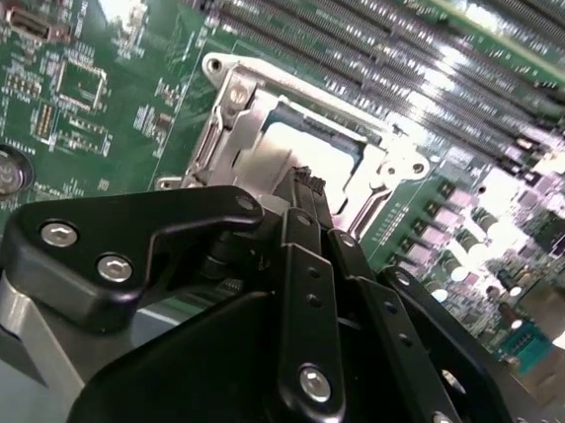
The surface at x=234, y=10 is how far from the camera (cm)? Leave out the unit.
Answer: 13.8
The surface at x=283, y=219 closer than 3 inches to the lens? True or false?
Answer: false
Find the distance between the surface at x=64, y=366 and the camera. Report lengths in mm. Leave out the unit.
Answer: 65
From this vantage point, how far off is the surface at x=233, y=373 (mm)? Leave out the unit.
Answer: 68
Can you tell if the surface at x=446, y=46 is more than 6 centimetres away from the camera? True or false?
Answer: true
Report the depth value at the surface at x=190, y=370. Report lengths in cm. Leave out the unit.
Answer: 6.4
